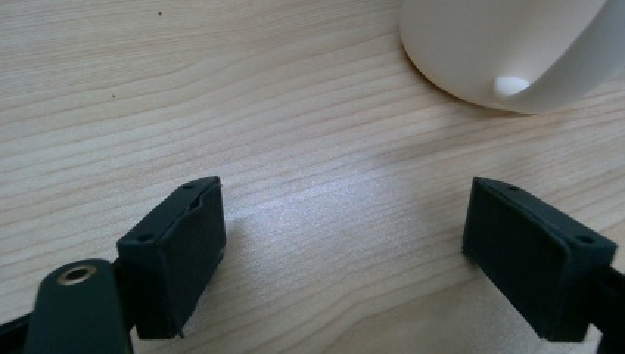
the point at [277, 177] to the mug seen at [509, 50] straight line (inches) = 3.4
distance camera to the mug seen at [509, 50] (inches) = 3.9
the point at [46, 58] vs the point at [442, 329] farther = point at [46, 58]
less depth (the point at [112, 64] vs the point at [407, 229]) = point at [407, 229]
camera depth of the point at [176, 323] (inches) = 2.6
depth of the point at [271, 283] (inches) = 3.8
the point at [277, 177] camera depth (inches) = 4.5
